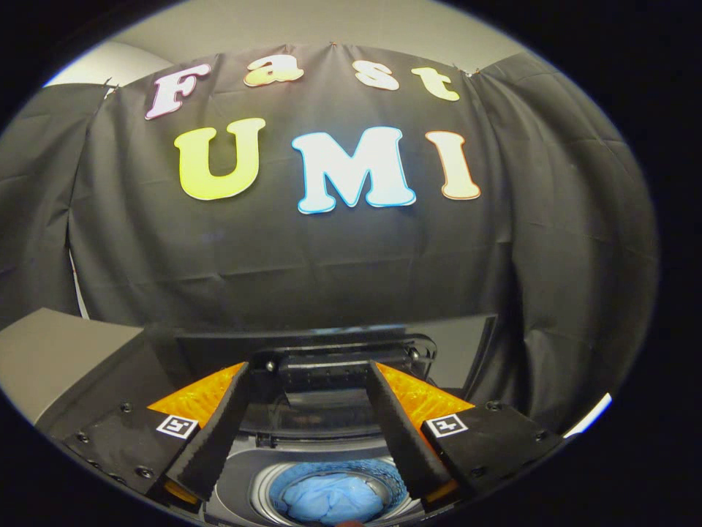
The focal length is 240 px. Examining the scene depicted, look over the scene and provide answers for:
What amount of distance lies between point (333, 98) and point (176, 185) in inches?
24.83

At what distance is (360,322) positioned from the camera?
76.8 centimetres

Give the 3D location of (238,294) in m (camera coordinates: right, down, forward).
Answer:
(-0.369, 0.118, 0.708)

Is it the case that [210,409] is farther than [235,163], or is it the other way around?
[235,163]

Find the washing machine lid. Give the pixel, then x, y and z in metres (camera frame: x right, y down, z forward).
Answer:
(344, 351), at (-0.003, 0.093, 0.205)

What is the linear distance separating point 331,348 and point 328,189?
0.580 m

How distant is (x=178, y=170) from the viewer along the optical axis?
1.874 feet

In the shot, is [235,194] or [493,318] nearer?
[493,318]

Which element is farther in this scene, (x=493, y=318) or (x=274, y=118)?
(x=274, y=118)

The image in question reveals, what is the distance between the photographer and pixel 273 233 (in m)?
0.687

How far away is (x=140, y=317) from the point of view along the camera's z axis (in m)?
0.583

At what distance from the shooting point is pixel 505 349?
73.3cm

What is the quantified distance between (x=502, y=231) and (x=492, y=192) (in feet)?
0.542

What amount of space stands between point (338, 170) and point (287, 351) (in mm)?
620

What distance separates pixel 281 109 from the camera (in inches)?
23.40

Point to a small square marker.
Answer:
(177, 426)

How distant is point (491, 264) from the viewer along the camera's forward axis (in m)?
0.761

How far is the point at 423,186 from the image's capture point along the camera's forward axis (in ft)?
2.266

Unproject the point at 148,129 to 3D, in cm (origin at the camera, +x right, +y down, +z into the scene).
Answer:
(-71.4, -59.3, 46.7)
